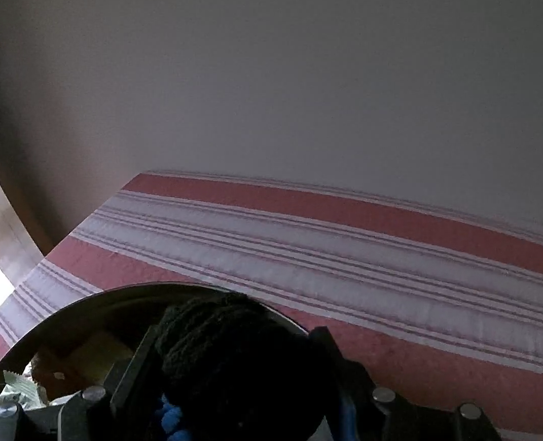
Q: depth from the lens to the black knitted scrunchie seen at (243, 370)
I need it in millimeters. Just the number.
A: 83
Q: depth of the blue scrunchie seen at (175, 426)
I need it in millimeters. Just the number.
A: 122
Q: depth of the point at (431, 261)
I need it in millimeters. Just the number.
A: 252
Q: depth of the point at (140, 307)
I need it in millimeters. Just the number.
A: 187
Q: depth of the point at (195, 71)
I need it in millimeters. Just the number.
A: 337
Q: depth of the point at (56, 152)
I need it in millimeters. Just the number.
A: 546
